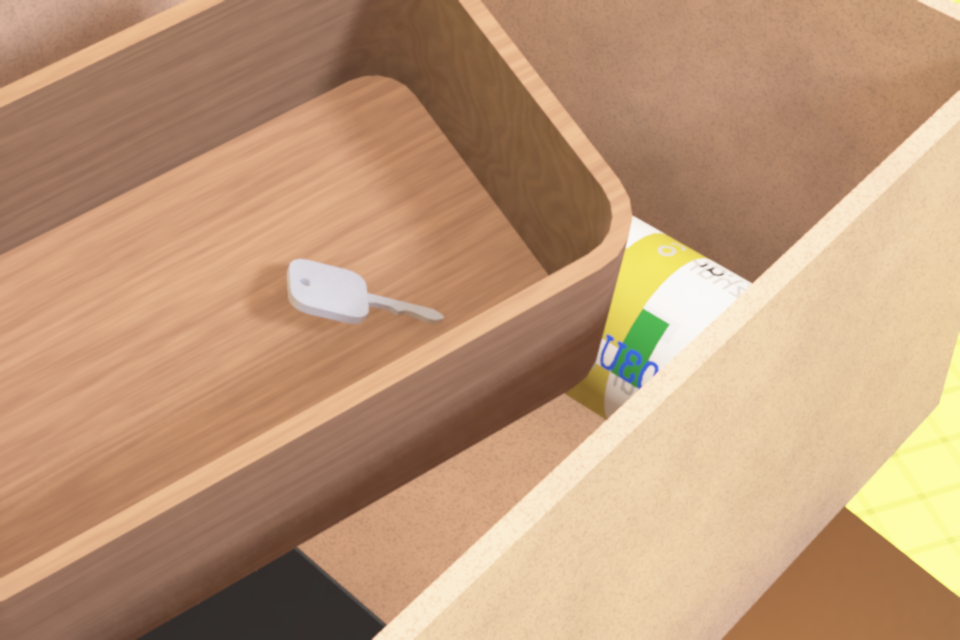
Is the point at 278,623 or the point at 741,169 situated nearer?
the point at 278,623

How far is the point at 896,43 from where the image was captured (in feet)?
2.19

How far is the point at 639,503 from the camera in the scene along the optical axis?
1.825 feet

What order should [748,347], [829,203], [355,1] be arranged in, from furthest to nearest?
1. [829,203]
2. [355,1]
3. [748,347]

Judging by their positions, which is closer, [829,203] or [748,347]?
[748,347]

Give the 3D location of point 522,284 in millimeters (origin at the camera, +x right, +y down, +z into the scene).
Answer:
(14, -11, 660)

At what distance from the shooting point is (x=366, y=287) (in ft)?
2.15

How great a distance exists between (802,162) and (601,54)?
0.295 ft

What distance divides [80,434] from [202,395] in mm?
39

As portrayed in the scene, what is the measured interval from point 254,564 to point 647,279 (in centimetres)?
17.9

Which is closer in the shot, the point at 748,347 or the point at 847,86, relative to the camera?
the point at 748,347

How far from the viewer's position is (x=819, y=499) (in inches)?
27.41

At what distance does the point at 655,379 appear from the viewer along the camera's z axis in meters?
0.54

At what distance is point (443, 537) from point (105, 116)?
0.626 feet

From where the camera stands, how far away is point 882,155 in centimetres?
70.1

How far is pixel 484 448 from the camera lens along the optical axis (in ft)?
2.42

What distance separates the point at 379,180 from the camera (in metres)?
0.67

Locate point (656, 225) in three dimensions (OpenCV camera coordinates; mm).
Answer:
(69, -37, 801)

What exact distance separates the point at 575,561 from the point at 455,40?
0.18 metres

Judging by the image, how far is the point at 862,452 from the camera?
2.330ft

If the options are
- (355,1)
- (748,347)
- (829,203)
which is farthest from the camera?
(829,203)

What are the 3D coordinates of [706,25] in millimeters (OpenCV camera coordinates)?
(80, -103, 722)

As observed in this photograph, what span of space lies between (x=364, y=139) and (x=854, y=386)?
180 mm
